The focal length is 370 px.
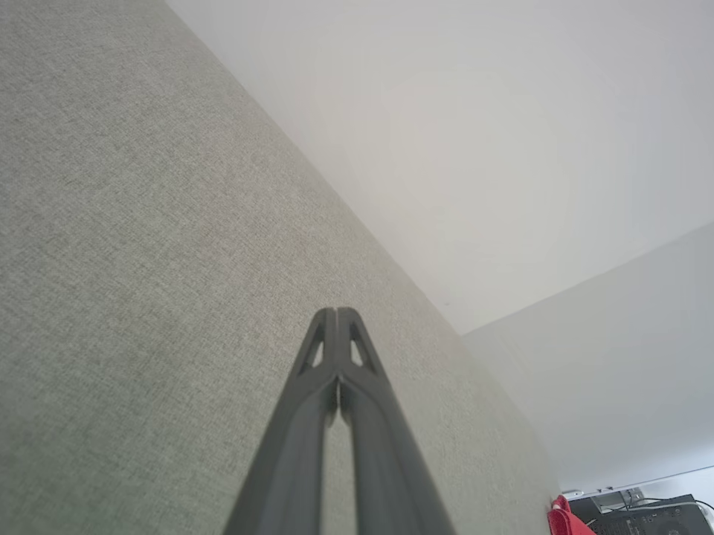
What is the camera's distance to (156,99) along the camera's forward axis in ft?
0.806

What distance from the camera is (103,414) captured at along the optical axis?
13.9 centimetres

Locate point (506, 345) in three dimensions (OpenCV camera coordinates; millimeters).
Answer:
(342, 179, 850)

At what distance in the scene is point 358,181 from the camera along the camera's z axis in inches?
25.86

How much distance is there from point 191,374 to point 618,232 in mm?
743

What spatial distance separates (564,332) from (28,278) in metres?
0.902

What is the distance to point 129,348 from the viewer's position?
0.156 metres

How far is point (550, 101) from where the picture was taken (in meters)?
0.539

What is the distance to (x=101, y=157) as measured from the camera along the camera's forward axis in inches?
7.42

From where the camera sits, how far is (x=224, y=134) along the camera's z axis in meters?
0.292

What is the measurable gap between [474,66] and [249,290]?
1.636 feet

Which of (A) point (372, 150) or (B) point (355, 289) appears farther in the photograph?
(A) point (372, 150)

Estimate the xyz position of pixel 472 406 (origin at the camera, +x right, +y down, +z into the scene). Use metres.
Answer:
(0.132, 0.157, 0.423)

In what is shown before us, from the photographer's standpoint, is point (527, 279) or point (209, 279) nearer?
point (209, 279)

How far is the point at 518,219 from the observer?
66.8cm

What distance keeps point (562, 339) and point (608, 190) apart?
36.1cm

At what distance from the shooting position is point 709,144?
1.788 ft

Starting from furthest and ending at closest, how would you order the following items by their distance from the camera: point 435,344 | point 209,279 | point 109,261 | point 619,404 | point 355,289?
point 619,404 > point 435,344 > point 355,289 > point 209,279 > point 109,261

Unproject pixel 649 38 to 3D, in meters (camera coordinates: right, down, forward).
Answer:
(0.389, -0.304, 0.465)

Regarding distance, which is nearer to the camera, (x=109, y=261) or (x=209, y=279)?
(x=109, y=261)

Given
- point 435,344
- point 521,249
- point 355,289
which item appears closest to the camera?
point 355,289

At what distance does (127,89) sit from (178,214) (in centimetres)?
10.1

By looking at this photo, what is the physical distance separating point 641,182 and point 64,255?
75.2 cm
